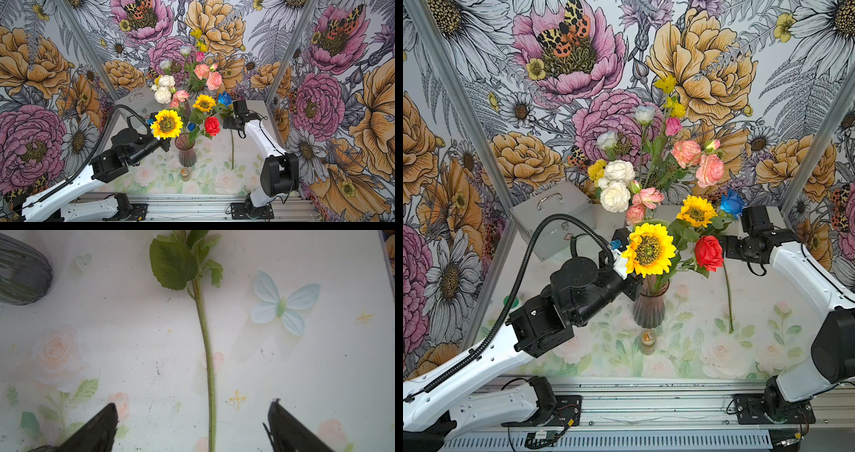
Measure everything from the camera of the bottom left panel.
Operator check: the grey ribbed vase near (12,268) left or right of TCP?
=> left
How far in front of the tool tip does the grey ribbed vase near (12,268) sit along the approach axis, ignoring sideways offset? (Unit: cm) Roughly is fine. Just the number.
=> 18
